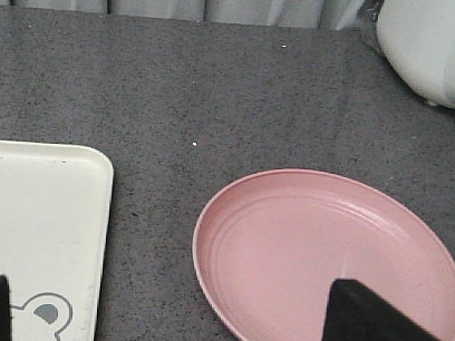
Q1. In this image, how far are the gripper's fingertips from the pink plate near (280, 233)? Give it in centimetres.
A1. 34.3

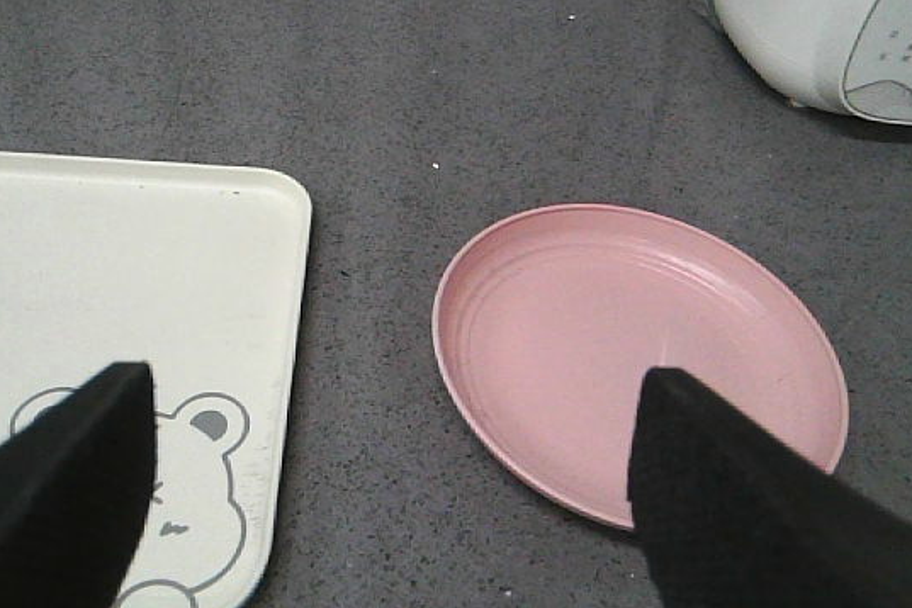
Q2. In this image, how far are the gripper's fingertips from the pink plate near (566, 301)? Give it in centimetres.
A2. 34.3

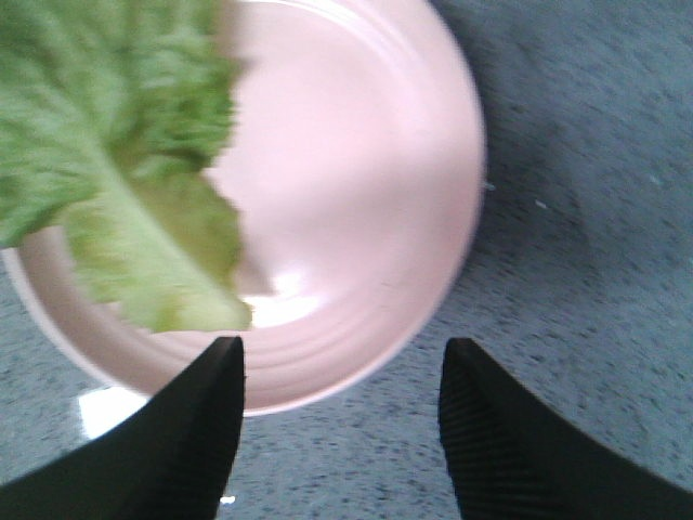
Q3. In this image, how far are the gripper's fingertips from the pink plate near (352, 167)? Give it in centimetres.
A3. 12.6

